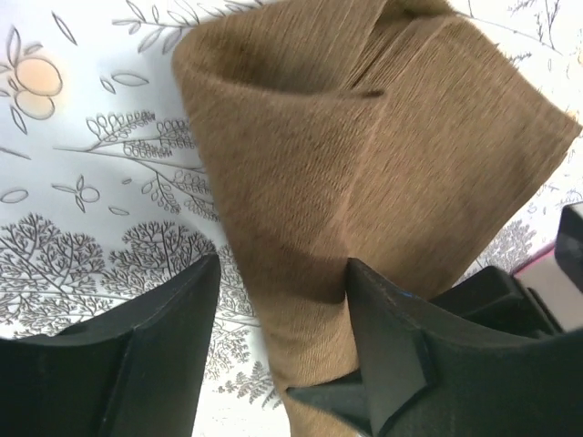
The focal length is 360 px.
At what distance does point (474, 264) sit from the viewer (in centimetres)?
23.9

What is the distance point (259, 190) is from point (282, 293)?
4.4 centimetres

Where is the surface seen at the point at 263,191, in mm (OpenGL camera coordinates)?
(-7, 10, -115)

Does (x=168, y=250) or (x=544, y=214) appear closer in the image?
(x=168, y=250)

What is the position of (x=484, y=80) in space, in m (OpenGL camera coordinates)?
(0.084, 0.059, -0.148)

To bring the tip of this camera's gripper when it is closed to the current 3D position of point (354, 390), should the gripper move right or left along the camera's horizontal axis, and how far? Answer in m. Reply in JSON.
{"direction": "right", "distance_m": 0.036}

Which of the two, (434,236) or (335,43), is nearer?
(335,43)

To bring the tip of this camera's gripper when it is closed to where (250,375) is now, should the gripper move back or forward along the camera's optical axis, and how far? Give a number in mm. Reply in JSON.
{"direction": "forward", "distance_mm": 64}

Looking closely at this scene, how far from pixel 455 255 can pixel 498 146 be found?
0.07m

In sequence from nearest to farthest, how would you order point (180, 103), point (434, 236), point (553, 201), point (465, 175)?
1. point (180, 103)
2. point (465, 175)
3. point (434, 236)
4. point (553, 201)

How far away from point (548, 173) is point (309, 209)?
161 millimetres

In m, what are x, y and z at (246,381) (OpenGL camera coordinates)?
(-0.023, -0.097, -0.216)

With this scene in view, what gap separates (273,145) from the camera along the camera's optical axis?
0.11m

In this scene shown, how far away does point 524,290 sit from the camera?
177 millimetres

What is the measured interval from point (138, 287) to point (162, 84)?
81mm

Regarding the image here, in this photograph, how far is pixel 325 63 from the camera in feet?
0.37

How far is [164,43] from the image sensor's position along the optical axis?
0.322 feet

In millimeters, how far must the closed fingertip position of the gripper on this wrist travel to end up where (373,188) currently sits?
53

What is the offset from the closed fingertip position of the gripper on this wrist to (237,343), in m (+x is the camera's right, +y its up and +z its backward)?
(-0.024, -0.047, -0.041)

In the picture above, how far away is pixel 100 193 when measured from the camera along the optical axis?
0.12m

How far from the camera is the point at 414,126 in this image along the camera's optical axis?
148 mm

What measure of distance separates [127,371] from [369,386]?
2.82 inches

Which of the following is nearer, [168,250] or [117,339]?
[117,339]

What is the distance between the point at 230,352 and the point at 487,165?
16.7 centimetres

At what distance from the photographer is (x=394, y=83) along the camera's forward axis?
0.435ft

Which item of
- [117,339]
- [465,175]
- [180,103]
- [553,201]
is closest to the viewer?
[117,339]

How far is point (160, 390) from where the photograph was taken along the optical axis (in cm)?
8.1
